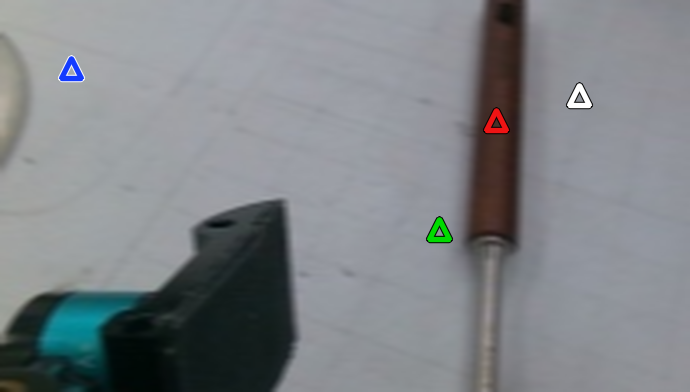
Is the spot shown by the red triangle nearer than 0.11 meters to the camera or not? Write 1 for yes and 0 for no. 0
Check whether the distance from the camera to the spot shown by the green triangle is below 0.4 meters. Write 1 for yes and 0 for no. 1
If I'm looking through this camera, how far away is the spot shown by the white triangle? It's about 0.256 meters away.
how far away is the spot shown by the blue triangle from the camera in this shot It's roughly 0.284 meters from the lens.
